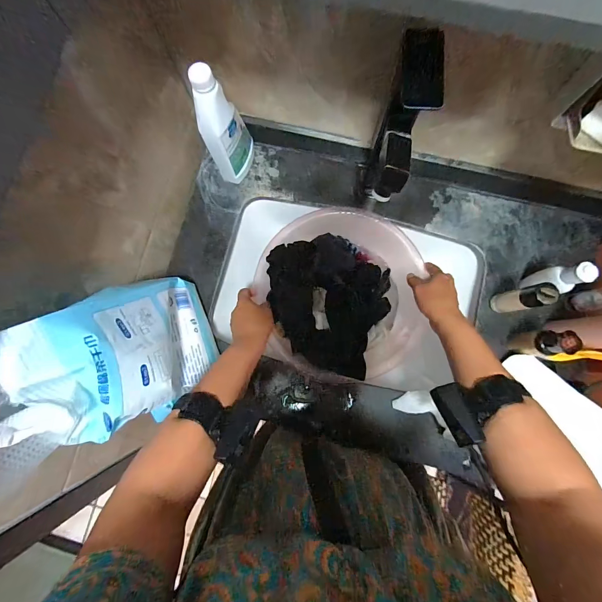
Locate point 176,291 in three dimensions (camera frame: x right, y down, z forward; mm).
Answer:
(-204, -15, 510)

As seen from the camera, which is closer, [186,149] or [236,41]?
[236,41]

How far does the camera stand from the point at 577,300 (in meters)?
0.535

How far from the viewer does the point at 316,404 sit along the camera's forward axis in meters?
0.541

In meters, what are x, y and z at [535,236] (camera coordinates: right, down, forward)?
(0.435, -0.120, 0.577)

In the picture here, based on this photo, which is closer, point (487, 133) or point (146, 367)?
point (146, 367)

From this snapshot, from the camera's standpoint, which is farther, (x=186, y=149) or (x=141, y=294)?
(x=186, y=149)

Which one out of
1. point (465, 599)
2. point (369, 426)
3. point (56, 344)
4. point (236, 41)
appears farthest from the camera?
point (369, 426)

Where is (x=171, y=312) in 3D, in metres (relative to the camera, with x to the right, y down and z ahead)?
(-0.208, 0.018, 0.499)

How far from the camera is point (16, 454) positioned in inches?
13.09

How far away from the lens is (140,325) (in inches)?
15.62

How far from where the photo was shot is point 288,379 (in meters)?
0.552

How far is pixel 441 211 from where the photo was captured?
22.85 inches

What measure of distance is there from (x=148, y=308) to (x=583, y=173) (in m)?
0.725

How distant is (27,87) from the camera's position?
1.015 feet

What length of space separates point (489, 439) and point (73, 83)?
2.049 feet

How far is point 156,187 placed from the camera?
0.538 m

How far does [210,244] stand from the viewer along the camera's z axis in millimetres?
607

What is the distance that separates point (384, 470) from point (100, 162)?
558 mm

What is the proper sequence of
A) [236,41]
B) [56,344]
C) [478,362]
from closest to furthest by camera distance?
[56,344]
[478,362]
[236,41]

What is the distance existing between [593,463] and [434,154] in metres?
0.550

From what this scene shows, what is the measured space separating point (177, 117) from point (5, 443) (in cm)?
51.7

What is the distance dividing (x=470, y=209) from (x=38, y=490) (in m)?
0.842
